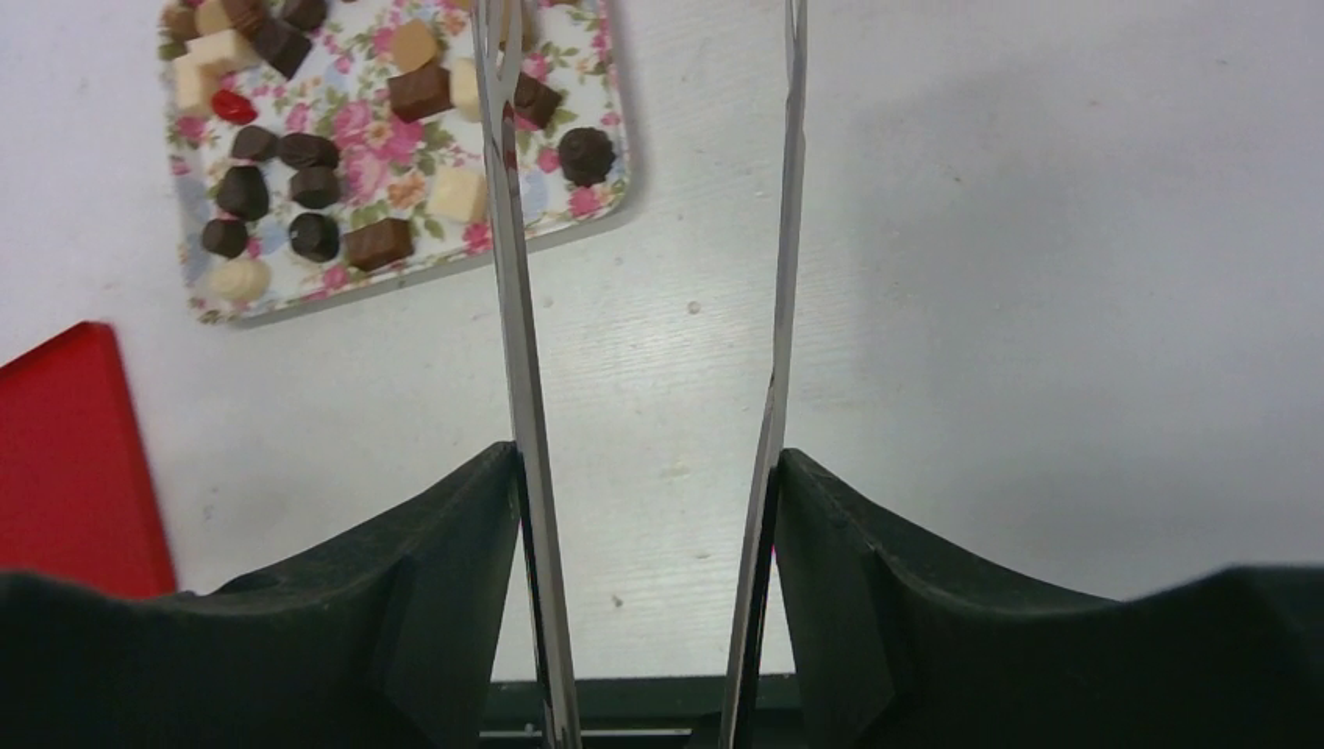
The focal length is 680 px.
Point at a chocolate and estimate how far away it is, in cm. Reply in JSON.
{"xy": [378, 245], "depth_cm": 36.9}
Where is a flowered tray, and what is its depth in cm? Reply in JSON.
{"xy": [328, 102], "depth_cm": 39.7}
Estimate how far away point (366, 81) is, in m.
0.39
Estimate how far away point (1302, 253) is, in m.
0.26
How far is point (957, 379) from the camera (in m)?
0.29
